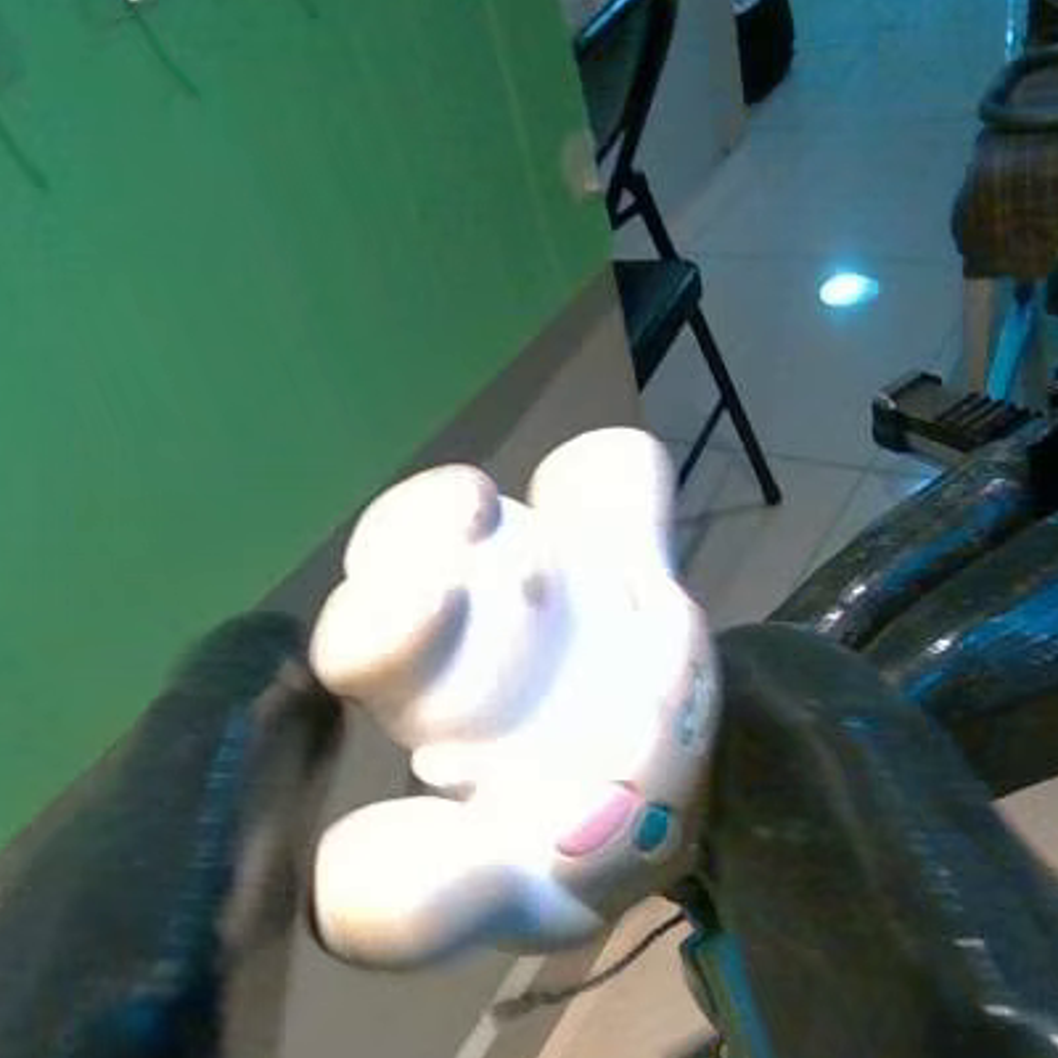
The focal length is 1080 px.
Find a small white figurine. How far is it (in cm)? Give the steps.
Location: (527, 646)
Edges: (514, 502), (518, 949)
Size in the image = √((518 − 514)² + (949 − 502)²) = 447 px
Physical size ≈ 3.7 cm
Depth = focal length × physical size ÷ size in the image = 1080 × 3.7 ÷ 447 = 8.9 cm
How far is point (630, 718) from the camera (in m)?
0.084
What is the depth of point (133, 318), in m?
0.499
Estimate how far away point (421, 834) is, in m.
0.082
